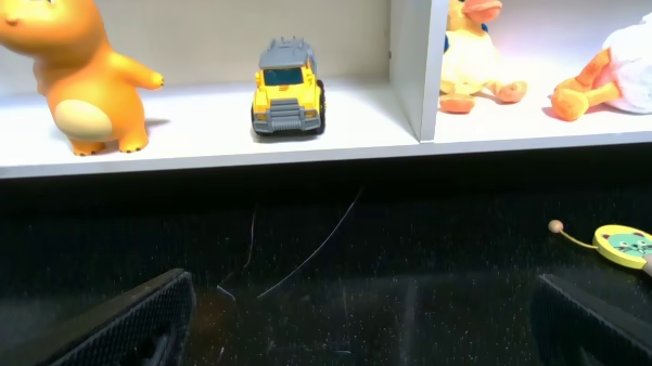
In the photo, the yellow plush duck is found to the right of the gripper.
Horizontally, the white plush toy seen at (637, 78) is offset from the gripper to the right.
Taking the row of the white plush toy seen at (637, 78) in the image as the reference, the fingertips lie below it.
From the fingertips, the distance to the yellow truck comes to 21.7 cm.
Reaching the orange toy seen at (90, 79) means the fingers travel 20.7 cm left, 3.0 cm up and 19.8 cm forward.
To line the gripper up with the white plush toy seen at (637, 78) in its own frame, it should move 23.9 cm right and 2.6 cm up.
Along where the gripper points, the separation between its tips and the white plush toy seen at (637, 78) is 25.5 cm.
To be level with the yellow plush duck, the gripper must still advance 31.4 cm.
